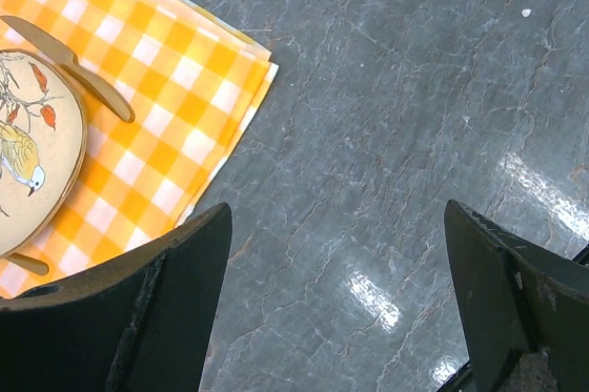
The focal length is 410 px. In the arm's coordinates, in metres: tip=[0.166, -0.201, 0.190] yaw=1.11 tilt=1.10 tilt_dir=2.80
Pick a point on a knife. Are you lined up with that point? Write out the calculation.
Knife: pixel (64, 65)
Spot straight below the gripper: (390, 230)
Gap right in the image ≈ -0.318 m
Gap up in the image ≈ 0.162 m
Image right, in the arm's axes = (cos(yaw), sin(yaw)) = (cos(1.11), sin(1.11)) = (0.445, 0.896)
Image up, in the arm's axes = (-sin(yaw), cos(yaw)) = (-0.896, 0.445)
Move = gap right * image right + gap up * image up = -0.318 * (0.445, 0.896) + 0.162 * (-0.896, 0.445) = (-0.287, -0.213) m
New position = tip + move = (0.166, -0.201) + (-0.287, -0.213) = (-0.121, -0.414) m
Distance to move = sqrt((-0.287)^2 + (-0.213)^2) = 0.357 m
Lined up (within 0.02 m)? 0.357 >= 0.02, so no
